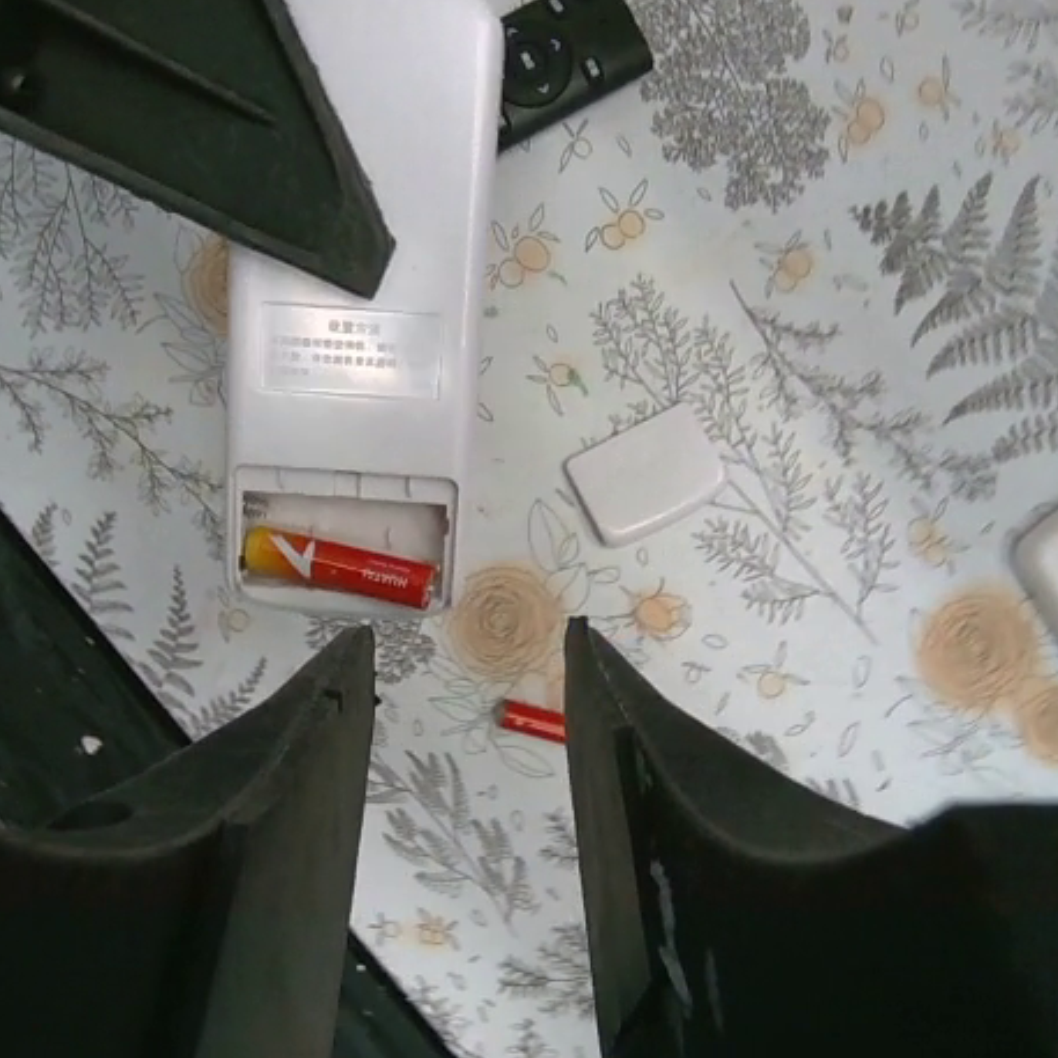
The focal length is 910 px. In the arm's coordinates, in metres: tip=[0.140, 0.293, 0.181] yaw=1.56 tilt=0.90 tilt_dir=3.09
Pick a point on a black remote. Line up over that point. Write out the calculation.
Black remote: at (577, 47)
Where the gripper would land: (451, 601)
Error right in the picture ≈ 0.041 m
Error up in the picture ≈ 0.185 m
Picture right, in the arm's axes = (cos(yaw), sin(yaw)) = (cos(1.56), sin(1.56)) = (0.011, 1.000)
Picture up, in the arm's axes = (-sin(yaw), cos(yaw)) = (-1.000, 0.011)
Move = error right × picture right + error up × picture up = 0.041 × (0.011, 1.000) + 0.185 × (-1.000, 0.011) = (-0.185, 0.043) m
Goal = tip + move = (0.140, 0.293) + (-0.185, 0.043) = (-0.045, 0.336) m
Distance to move = √((-0.185)² + 0.043²) = 0.190 m
Already lined up (within 0.02 m)? 0.190 ≥ 0.02, so no
